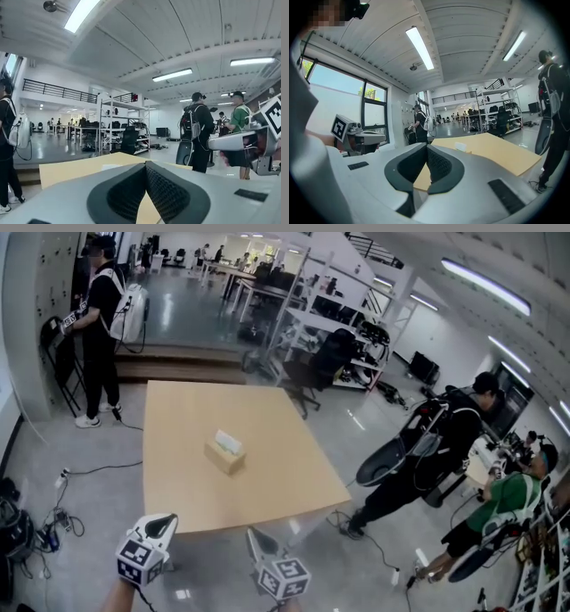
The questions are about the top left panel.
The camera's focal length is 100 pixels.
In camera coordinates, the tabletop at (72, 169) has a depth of 70 cm.
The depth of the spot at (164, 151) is 396 cm.
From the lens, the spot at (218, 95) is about 453 cm away.
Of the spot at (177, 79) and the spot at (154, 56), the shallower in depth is the spot at (154, 56).
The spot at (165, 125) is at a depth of 582 cm.
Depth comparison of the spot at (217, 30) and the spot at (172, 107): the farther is the spot at (172, 107).
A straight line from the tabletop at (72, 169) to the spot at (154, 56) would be 263 cm long.
